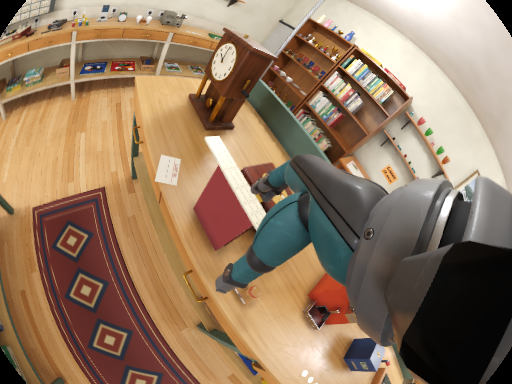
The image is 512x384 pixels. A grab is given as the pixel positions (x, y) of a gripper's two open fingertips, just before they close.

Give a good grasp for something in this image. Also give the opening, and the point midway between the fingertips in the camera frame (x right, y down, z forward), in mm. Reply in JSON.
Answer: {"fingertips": [[248, 281], [251, 302]], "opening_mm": 52, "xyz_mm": [-15, 236, 382]}

